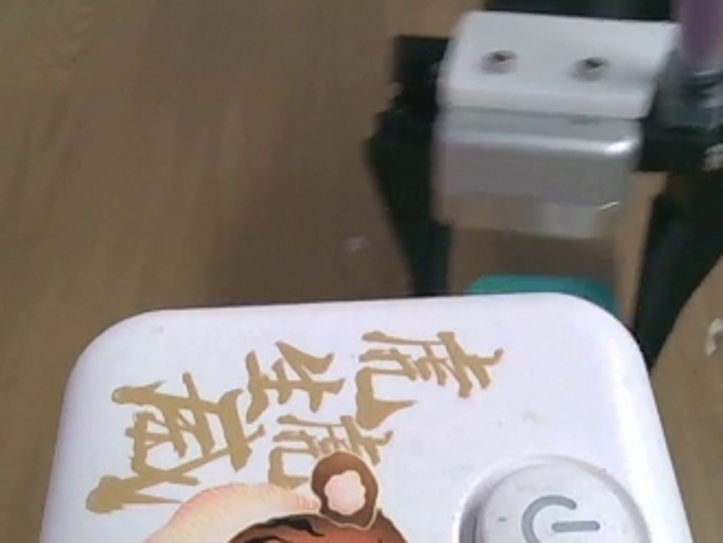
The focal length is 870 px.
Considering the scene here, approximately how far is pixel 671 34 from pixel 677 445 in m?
0.139

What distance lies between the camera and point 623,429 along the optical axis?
0.078 m

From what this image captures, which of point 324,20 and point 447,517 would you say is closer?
point 447,517

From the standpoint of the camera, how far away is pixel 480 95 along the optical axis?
0.186m

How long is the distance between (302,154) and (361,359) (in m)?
0.296

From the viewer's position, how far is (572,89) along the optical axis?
184mm

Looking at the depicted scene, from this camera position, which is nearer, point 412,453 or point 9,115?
point 412,453

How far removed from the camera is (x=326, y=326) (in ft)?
0.278

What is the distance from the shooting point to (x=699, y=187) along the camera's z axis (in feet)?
0.745

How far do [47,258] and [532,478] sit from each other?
0.296 meters

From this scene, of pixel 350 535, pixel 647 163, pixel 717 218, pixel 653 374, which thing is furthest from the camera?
pixel 653 374

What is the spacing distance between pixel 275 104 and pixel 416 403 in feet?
1.083

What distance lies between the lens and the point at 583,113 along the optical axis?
18.3 cm

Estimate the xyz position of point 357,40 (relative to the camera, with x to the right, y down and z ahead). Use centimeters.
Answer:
(-0.2, -10.9, 42.6)

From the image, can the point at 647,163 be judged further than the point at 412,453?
Yes

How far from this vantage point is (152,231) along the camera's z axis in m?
0.343

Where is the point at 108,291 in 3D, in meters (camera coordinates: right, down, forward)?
(-0.094, 0.008, 0.323)

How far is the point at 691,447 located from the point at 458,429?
224mm

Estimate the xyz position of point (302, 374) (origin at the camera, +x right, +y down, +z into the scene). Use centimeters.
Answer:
(-0.6, 1.0, 8.1)

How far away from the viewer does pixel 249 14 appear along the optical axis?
17.43 inches

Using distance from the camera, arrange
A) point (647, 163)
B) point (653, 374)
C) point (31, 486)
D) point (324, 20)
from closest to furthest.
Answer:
point (647, 163) → point (31, 486) → point (653, 374) → point (324, 20)

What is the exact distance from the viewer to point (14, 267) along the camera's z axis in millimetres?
331
